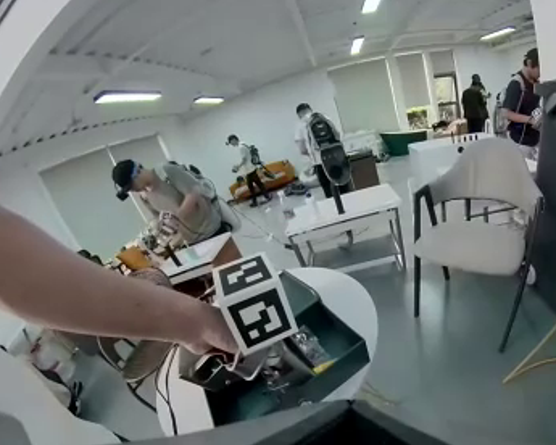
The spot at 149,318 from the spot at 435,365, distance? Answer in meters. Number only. 1.073
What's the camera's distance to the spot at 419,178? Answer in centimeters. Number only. 367.5
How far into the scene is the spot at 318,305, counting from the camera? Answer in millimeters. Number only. 404
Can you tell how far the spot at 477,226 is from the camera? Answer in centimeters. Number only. 84.7
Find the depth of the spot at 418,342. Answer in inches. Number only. 35.7
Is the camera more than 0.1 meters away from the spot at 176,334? Yes
